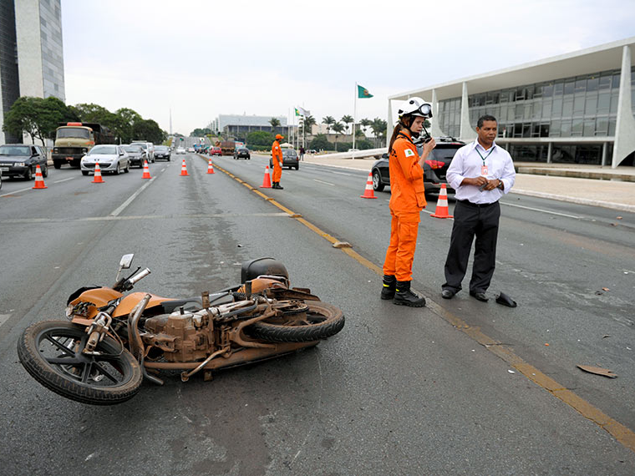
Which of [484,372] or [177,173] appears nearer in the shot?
[484,372]

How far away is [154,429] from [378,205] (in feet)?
37.9

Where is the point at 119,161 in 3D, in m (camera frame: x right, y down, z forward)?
(-10.54, -4.08, 27.04)

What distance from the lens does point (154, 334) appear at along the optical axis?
334 cm

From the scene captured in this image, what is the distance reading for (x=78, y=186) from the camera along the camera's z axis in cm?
1931

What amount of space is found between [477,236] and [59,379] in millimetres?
4308

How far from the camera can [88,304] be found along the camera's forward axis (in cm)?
337

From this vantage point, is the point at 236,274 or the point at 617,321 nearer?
the point at 617,321

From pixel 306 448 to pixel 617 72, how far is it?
5266 centimetres

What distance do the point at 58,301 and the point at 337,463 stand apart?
12.6 ft

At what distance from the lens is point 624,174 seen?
28.9 meters

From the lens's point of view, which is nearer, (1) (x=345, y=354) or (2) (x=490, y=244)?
(1) (x=345, y=354)

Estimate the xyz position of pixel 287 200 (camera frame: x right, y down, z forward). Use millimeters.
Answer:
(-877, -1127, 14949)

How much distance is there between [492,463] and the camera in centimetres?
261

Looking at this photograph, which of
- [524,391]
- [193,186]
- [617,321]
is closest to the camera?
[524,391]

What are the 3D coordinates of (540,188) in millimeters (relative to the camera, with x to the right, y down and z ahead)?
(9507, -2121, 21297)

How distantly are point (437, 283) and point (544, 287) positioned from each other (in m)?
1.29

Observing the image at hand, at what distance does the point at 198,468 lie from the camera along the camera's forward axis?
2.57 meters

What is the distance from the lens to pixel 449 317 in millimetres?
4852

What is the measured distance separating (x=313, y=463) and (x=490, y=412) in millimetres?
1209

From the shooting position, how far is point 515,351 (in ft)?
13.3

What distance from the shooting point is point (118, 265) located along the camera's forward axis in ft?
21.9

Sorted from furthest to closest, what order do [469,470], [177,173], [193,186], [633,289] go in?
[177,173] > [193,186] > [633,289] > [469,470]
